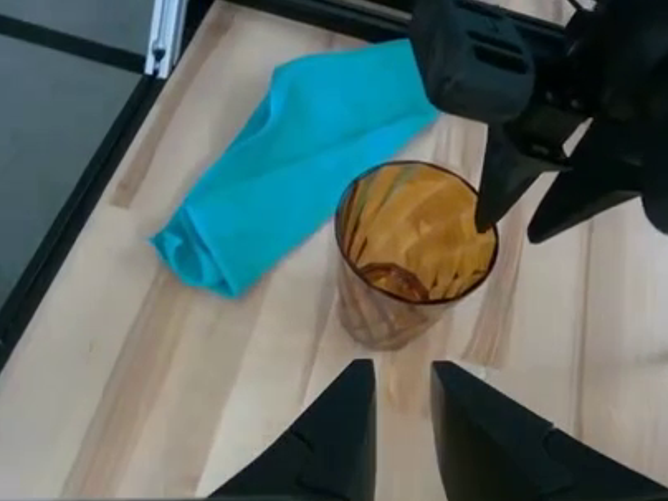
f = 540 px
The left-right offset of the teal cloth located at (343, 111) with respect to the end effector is 1.2 inches to the left.
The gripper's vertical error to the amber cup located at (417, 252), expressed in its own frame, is 1.7 inches down.
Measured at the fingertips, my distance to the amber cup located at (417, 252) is 10.1 inches.
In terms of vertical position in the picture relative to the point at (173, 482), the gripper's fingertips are further up.
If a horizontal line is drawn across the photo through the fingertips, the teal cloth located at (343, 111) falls above it.
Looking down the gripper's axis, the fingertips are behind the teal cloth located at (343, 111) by 14.4 inches.
